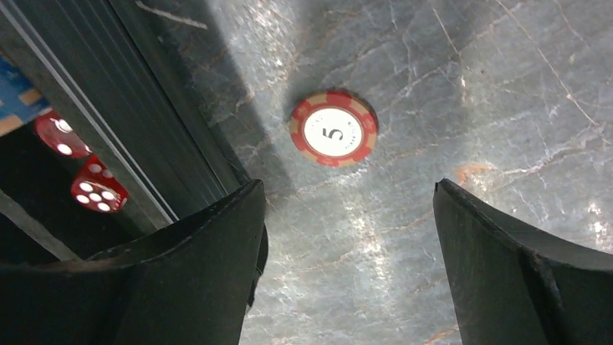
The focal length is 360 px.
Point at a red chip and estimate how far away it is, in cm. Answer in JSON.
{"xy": [333, 122], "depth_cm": 16.1}
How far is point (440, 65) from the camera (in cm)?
14.4
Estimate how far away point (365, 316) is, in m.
0.27
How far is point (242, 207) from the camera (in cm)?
11.8
